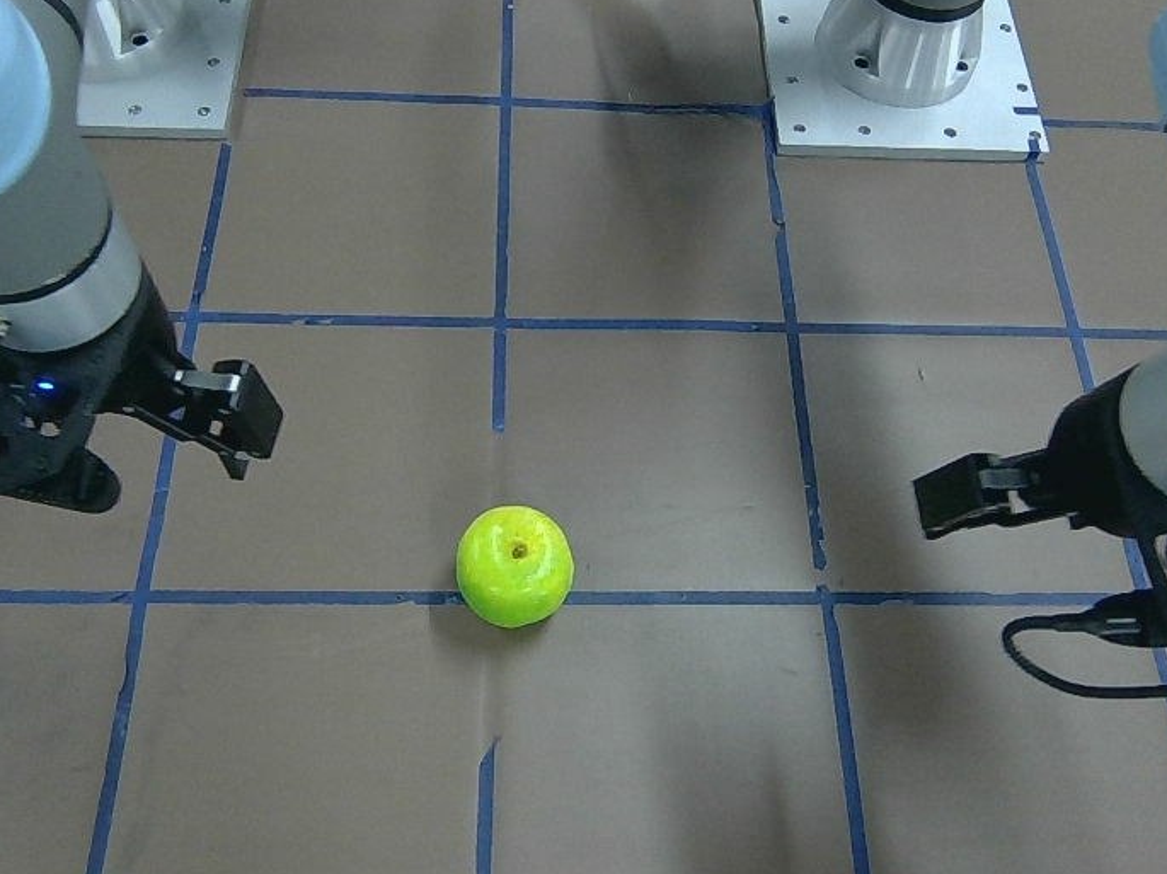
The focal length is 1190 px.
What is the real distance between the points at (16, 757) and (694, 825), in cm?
44.8
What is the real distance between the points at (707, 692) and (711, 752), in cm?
4.3
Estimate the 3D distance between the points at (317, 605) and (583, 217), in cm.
40.8
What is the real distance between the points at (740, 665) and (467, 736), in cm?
19.6
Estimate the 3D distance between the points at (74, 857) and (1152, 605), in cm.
64.9
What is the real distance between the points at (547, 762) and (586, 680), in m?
0.063
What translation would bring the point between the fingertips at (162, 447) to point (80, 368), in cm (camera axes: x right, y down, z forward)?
2.6, -3.7, -16.8
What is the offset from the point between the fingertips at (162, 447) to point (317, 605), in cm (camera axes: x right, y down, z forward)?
5.0, 11.6, 16.6
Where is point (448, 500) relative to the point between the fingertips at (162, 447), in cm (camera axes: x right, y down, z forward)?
13.6, 4.4, 21.8
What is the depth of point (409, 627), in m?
0.838
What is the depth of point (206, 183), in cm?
103.5
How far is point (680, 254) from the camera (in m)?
1.016
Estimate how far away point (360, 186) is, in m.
1.031
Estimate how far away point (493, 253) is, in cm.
100.2
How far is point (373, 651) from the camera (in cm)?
83.0
